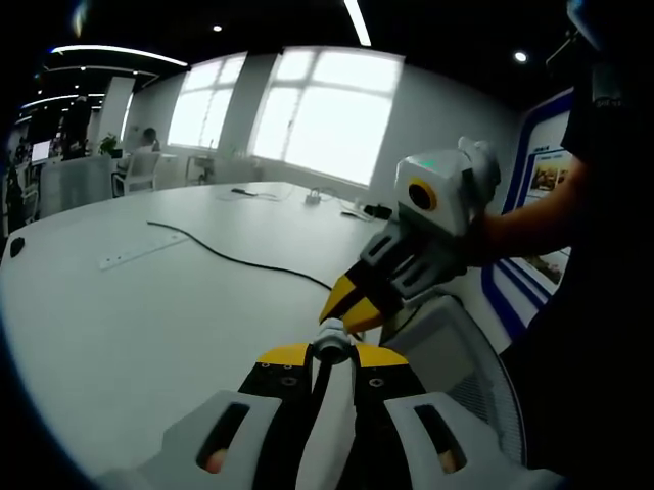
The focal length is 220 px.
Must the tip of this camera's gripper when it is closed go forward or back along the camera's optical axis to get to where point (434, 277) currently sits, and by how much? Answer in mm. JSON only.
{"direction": "forward", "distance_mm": 46}

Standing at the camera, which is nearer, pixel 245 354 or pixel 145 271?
pixel 245 354

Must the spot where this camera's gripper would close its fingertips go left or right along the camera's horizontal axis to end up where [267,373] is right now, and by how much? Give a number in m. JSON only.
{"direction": "left", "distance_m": 0.030}

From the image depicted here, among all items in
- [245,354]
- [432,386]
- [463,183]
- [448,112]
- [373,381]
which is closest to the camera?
[373,381]

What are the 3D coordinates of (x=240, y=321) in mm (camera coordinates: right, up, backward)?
(-161, -132, -346)

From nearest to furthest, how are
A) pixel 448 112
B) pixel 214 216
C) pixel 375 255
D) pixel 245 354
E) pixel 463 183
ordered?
pixel 463 183
pixel 375 255
pixel 245 354
pixel 214 216
pixel 448 112

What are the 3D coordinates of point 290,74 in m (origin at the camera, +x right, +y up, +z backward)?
(-0.575, 2.484, -2.334)

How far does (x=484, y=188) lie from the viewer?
0.414 ft

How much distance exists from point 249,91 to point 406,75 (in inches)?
88.85

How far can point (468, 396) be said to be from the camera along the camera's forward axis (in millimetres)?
174

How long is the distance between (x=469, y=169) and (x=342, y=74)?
2.958 m

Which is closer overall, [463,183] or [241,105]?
[463,183]

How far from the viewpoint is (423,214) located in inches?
6.59

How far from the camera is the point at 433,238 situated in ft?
0.582

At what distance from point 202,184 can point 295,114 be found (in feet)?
5.595

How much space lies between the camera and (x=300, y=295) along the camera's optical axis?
477 mm

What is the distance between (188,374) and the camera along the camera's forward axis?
0.691 feet

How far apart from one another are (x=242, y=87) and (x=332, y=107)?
1.627m

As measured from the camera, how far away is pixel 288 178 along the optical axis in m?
2.708

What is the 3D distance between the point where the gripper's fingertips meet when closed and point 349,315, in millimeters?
60

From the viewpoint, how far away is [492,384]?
0.157m

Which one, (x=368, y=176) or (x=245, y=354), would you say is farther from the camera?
(x=368, y=176)

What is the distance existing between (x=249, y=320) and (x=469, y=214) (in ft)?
1.209

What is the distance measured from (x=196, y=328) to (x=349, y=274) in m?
0.280

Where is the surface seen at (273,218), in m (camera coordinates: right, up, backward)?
(-0.254, 0.125, -0.932)

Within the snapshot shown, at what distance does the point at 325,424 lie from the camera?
0.212 m

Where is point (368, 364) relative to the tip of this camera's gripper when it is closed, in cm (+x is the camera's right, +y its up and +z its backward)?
(1.4, 0.5, 2.8)
